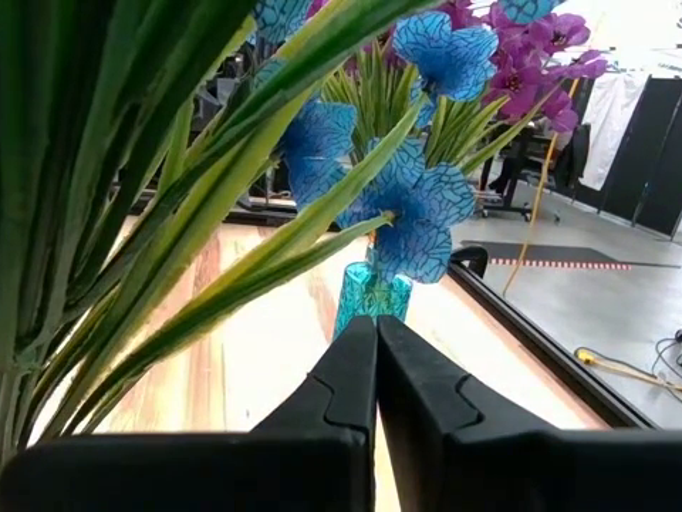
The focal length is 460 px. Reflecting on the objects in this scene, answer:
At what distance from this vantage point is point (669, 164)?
4.064 metres

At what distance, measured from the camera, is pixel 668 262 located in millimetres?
3685

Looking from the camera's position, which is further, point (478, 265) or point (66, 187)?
point (478, 265)

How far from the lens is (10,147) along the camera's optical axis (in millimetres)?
63

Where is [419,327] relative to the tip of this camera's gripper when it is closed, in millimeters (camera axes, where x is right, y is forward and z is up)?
(73, 369, -56)

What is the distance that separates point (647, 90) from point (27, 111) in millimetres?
5139

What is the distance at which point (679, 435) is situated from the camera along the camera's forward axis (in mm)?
35

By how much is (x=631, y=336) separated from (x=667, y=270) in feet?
4.797

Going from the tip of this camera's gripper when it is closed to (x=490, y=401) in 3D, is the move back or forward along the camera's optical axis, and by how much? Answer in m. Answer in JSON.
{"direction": "back", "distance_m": 0.044}

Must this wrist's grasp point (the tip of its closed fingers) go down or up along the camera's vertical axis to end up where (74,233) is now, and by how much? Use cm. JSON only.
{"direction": "up", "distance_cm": 2.2}

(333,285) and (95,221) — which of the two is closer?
(95,221)

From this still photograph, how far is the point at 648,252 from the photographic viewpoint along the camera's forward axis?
3.874 metres

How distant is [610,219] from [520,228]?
1.214 metres

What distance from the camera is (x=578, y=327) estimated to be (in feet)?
8.155

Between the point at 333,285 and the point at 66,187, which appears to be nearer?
the point at 66,187

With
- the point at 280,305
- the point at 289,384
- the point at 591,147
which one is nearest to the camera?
the point at 289,384

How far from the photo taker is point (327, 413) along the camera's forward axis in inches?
2.40

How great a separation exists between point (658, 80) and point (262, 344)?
4.916 m

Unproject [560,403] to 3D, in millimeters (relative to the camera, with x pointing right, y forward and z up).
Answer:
(189, 397, -127)

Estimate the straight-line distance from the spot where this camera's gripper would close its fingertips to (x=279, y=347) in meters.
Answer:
0.302

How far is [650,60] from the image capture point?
153.74 inches

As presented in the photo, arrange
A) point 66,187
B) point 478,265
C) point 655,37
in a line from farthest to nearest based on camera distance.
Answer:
point 655,37, point 478,265, point 66,187

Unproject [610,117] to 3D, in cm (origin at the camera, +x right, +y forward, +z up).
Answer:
(254.3, 436.2, 131.0)

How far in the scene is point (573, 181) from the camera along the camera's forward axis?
14.820 ft

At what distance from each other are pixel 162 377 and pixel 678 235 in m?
5.078

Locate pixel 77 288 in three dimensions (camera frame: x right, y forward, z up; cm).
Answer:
(-4.6, 7.9, -0.6)
